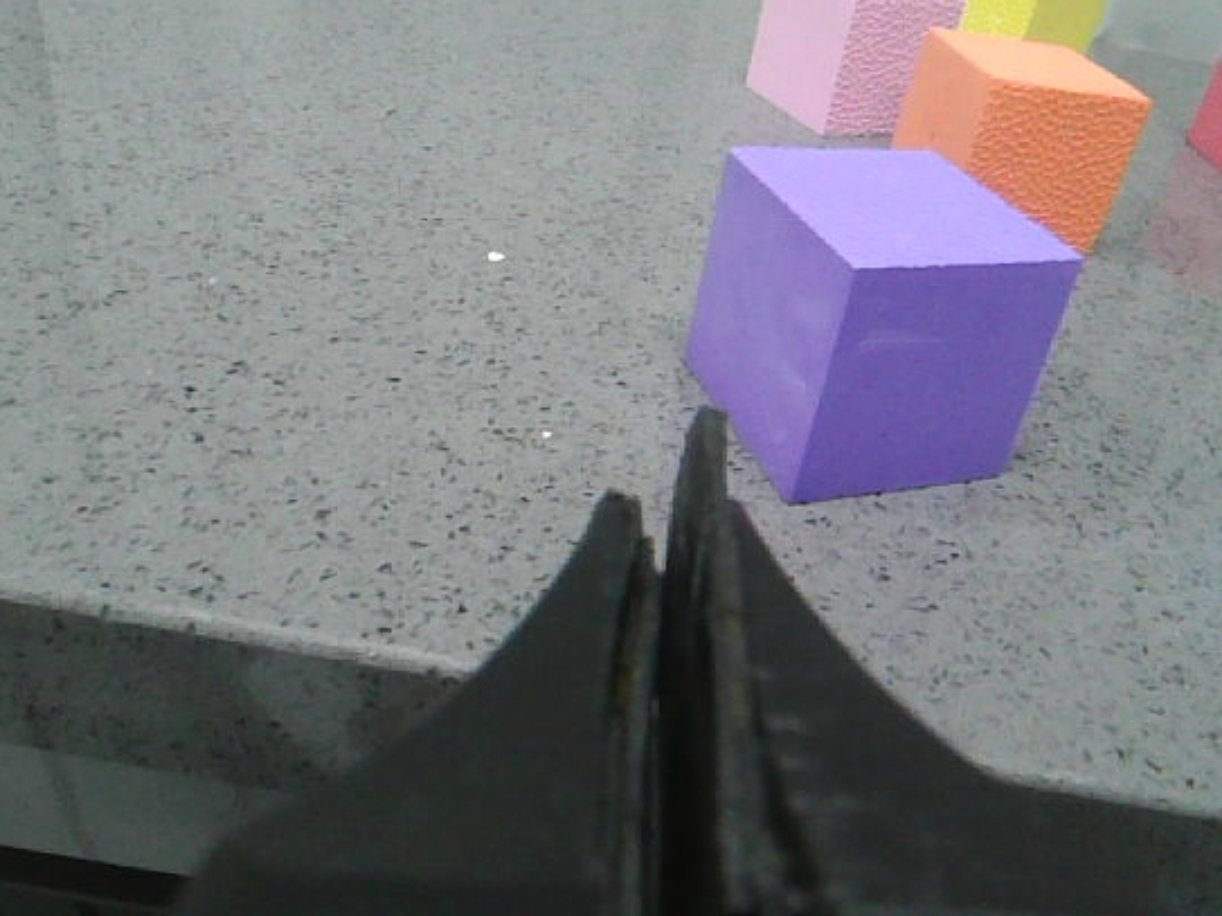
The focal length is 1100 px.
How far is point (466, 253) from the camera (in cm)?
31.8
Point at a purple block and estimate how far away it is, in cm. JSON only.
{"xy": [883, 302], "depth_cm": 22.1}
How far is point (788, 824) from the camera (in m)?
0.063
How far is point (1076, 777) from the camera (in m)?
0.190
